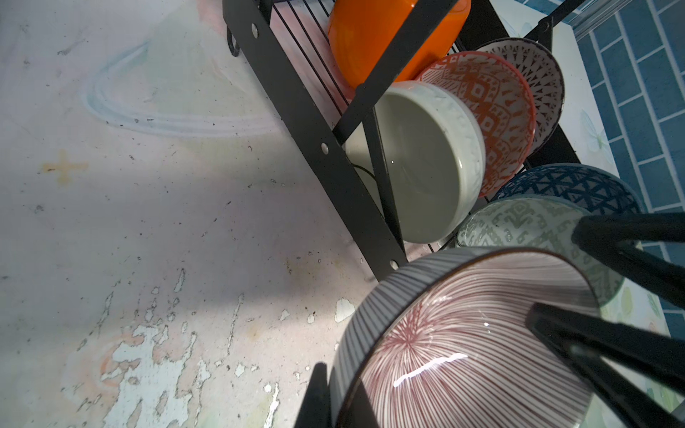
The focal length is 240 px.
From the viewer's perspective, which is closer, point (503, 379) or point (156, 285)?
point (503, 379)

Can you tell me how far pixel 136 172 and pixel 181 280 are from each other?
85 mm

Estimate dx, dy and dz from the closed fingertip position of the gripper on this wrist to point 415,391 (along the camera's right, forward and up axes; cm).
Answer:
(4.3, 2.9, -2.5)

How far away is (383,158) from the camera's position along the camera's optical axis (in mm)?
147

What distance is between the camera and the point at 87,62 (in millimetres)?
186

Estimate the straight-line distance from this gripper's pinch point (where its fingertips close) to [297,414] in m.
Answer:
0.131

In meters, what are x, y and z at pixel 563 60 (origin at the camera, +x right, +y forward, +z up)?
(0.446, 0.467, 0.314)

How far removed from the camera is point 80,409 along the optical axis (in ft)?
0.491

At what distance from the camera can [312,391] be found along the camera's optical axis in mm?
77

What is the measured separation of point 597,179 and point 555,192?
0.086ft

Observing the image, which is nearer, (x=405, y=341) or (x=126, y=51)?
(x=405, y=341)

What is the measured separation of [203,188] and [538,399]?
0.245m

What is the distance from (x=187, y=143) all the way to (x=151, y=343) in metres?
0.145

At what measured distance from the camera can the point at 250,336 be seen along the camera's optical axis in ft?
0.624

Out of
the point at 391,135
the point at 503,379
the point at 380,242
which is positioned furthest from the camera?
the point at 380,242

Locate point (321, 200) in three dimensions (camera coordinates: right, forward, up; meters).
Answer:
(-0.011, 0.232, 0.030)

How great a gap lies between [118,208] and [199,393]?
13.9 centimetres

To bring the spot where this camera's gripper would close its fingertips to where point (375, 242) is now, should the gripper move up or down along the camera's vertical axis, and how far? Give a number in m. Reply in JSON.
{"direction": "up", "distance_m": 0.044}

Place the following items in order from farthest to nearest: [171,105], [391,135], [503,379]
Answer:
[171,105] > [391,135] > [503,379]

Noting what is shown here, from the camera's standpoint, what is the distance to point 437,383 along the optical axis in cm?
12.5

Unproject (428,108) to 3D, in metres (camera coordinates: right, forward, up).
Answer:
(0.053, 0.133, 0.065)

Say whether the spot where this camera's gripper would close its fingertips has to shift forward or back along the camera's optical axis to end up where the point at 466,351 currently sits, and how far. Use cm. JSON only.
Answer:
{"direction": "forward", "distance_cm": 3.1}

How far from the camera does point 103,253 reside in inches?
6.61

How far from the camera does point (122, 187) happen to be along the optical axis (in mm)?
178

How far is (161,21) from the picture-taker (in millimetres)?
211

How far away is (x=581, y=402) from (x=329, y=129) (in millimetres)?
185

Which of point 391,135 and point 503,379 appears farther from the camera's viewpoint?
point 391,135
